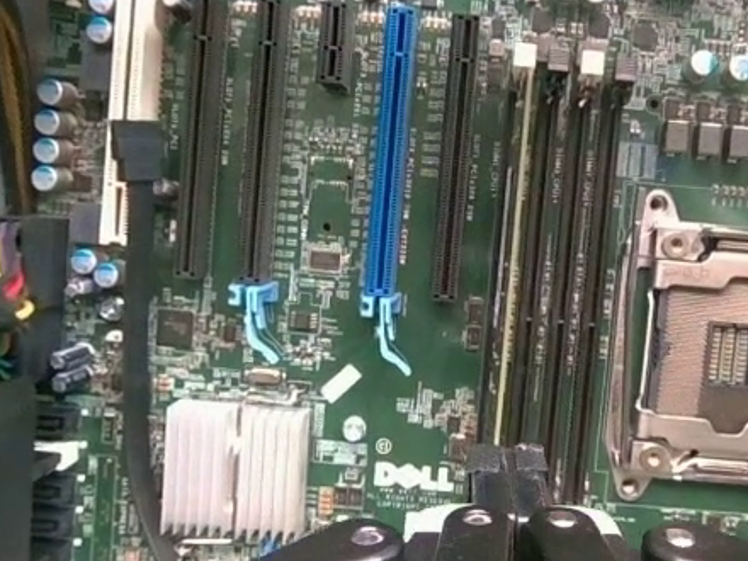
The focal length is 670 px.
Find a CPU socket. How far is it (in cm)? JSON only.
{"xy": [730, 313], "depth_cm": 21.8}
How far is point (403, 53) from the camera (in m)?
0.21
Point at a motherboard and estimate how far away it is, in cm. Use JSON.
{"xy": [458, 58], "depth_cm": 20.8}
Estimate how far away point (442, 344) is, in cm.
22.1
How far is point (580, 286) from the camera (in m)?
0.22
